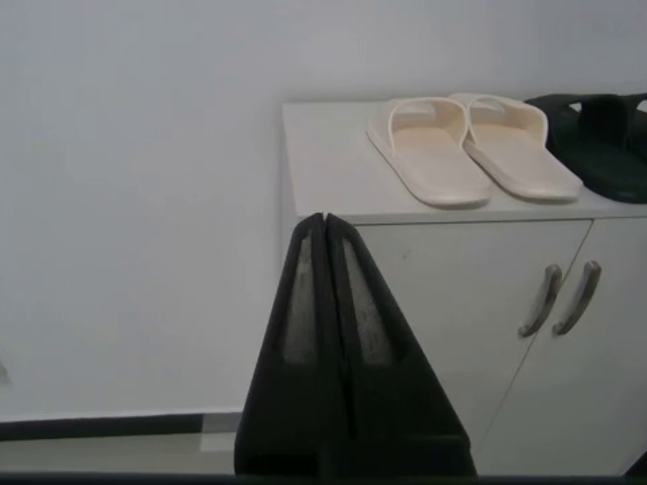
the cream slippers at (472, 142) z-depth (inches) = 14.3
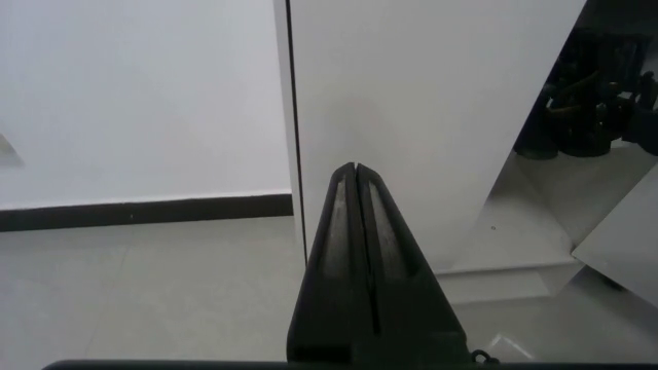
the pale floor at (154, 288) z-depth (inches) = 20.9
